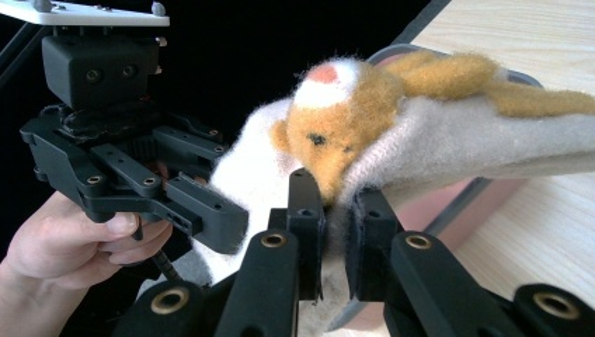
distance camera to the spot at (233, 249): 13.3 cm
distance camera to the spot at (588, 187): 25.0 cm
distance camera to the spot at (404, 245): 6.6 cm
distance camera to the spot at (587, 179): 25.3 cm
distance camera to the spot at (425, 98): 9.5 cm
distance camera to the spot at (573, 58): 31.0 cm
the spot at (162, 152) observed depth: 18.4 cm
